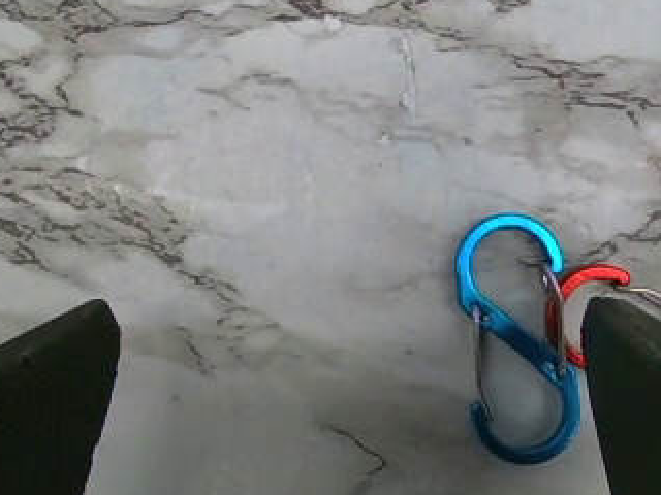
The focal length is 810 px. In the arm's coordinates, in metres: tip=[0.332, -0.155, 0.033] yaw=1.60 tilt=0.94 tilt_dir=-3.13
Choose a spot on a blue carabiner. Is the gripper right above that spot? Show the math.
Blue carabiner: pixel (476, 304)
Spot straight below the gripper: (352, 312)
Error right in the picture ~ 0.025 m
Error up in the picture ~ 0.001 m
Picture right, in the arm's axes = (cos(yaw), sin(yaw)) = (cos(1.60), sin(1.60)) = (-0.029, 1.000)
Picture up, in the arm's axes = (-sin(yaw), cos(yaw)) = (-1.000, -0.029)
Move = error right * picture right + error up * picture up = 0.025 * (-0.029, 1.000) + 0.001 * (-1.000, -0.029) = (-0.002, 0.025) m
Target = tip + move = (0.332, -0.155) + (-0.002, 0.025) = (0.330, -0.130) m
Distance to move = sqrt((-0.002)**2 + 0.025**2) = 0.025 m
Lined up (within 0.02 m)? 0.025 >= 0.02, so no
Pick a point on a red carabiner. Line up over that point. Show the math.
Red carabiner: pixel (595, 273)
Spot straight below the gripper: (352, 312)
Error right in the picture ~ 0.051 m
Error up in the picture ~ 0.008 m
Picture right, in the arm's axes = (cos(yaw), sin(yaw)) = (cos(1.60), sin(1.60)) = (-0.029, 1.000)
Picture up, in the arm's axes = (-sin(yaw), cos(yaw)) = (-1.000, -0.029)
Move = error right * picture right + error up * picture up = 0.051 * (-0.029, 1.000) + 0.008 * (-1.000, -0.029) = (-0.009, 0.051) m
Target = tip + move = (0.332, -0.155) + (-0.009, 0.051) = (0.323, -0.104) m
Distance to move = sqrt((-0.009)**2 + 0.051**2) = 0.052 m
Lined up already (within 0.02 m)? 0.052 >= 0.02, so no
